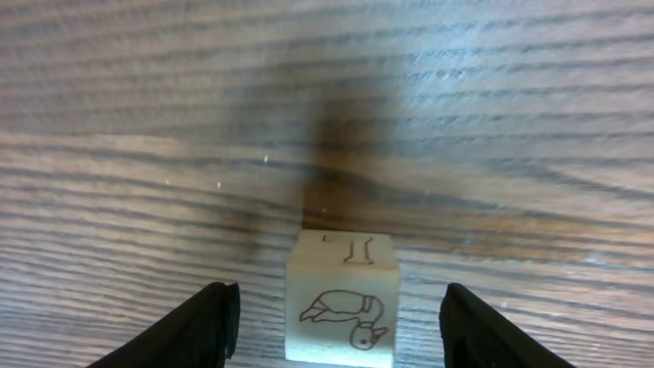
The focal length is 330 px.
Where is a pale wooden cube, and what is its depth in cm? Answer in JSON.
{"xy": [341, 266], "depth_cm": 8.9}
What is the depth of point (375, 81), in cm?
10.4
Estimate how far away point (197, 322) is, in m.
0.07
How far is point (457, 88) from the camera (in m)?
0.10
